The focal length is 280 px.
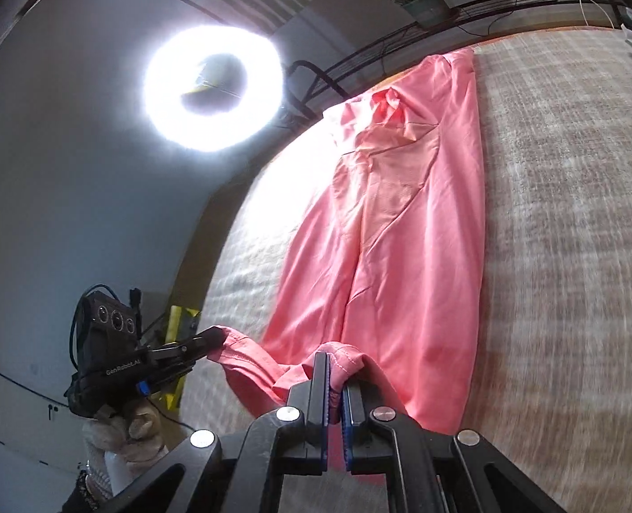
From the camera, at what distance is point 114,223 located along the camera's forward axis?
1.896 metres

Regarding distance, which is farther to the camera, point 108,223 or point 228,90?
point 108,223

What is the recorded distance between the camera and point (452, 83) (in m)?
0.235

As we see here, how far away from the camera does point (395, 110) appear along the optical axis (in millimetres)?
266

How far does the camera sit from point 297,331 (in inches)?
8.79

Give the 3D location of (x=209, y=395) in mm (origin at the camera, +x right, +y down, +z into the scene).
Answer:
(-141, 177, 307)

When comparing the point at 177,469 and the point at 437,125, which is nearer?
the point at 177,469

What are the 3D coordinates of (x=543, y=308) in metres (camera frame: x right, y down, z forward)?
(0.118, 0.023, 0.105)

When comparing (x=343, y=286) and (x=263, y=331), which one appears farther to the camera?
(x=263, y=331)

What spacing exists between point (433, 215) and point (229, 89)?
506 millimetres

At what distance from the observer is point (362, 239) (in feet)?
0.713

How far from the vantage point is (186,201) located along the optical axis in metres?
2.350

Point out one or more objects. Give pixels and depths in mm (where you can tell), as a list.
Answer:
- pink garment [398,228]: 193 mm
- ring light [212,87]

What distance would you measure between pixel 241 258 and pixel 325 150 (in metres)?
0.204

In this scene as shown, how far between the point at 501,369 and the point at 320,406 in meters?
0.098

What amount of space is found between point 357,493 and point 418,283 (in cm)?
14.4

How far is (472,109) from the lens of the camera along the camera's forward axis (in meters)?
0.200

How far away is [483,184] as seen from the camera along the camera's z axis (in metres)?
0.167
